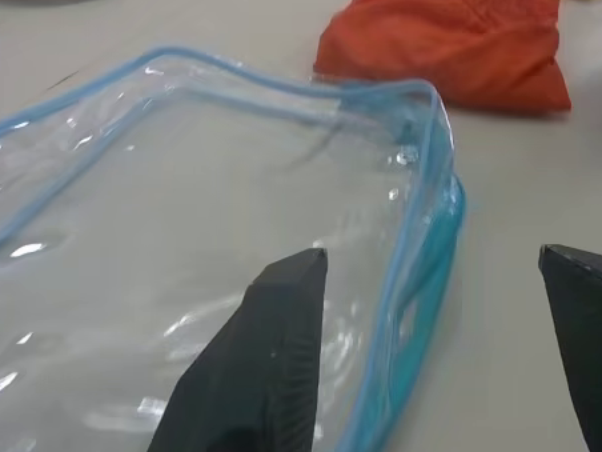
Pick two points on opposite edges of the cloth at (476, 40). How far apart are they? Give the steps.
True size ≈ 16.5 cm
Edges: (338, 14), (555, 55)
Size in pixels = √((555 − 338)² + (55 − 14)²) = 221 px
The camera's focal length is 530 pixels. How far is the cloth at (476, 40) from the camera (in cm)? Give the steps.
Depth = focal length × true size / size in pixels = 530 × 16.5 / 221 = 39.6 cm
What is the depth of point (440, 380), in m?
0.20
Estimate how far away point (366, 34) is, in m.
0.39
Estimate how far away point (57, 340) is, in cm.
20.4
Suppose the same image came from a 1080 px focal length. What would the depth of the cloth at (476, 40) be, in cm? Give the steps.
Depth = focal length × true size / size in pixels = 1080 × 16.5 / 221 = 80.6 cm
